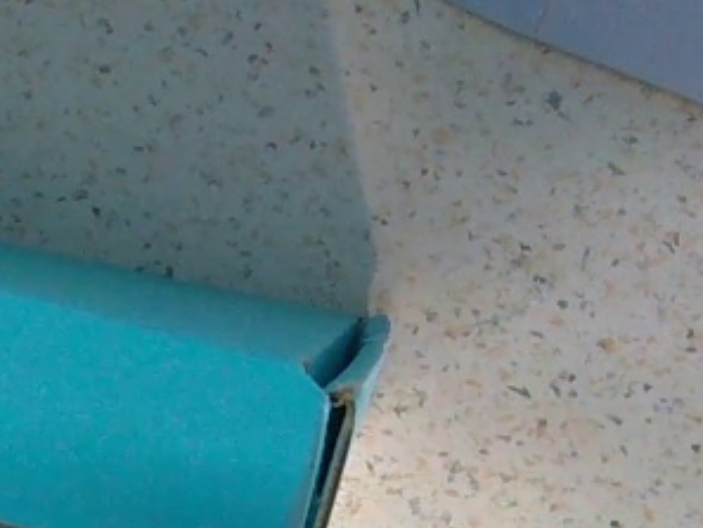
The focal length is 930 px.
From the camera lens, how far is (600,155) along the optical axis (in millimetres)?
221

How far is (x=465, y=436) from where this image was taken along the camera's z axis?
0.736 feet

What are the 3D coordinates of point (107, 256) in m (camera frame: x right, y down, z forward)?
(-0.061, -0.002, 0.228)

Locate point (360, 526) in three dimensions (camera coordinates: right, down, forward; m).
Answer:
(0.002, 0.064, 0.226)

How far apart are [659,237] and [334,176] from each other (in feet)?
0.25

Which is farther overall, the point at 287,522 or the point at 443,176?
the point at 443,176

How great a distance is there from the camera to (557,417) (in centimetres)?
22.3

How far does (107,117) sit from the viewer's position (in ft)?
0.74

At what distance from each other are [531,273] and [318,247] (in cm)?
5.1

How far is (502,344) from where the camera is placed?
0.733 feet

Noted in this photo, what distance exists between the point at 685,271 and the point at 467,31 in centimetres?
7.5

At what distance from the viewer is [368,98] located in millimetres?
224

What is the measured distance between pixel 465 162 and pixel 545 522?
0.286ft

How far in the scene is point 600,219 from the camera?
222 millimetres

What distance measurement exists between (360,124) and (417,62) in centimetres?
2.0

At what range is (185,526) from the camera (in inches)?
3.29

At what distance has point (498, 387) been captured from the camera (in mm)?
224

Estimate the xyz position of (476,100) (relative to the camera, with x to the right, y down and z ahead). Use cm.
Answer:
(2.9, -3.8, 22.2)

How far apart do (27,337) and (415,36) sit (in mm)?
150
